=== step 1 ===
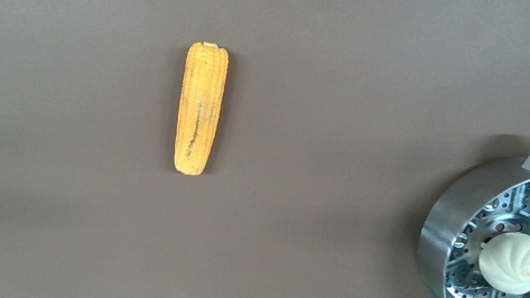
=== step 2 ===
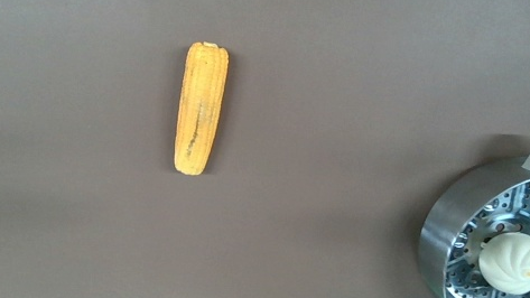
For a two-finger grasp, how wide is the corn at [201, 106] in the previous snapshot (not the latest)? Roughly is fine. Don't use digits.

Two inches

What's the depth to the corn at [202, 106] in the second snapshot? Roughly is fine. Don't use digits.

Nineteen inches

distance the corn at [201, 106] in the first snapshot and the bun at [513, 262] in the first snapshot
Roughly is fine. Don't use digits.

Seventeen inches

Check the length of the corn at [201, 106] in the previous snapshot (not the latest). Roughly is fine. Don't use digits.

Six inches

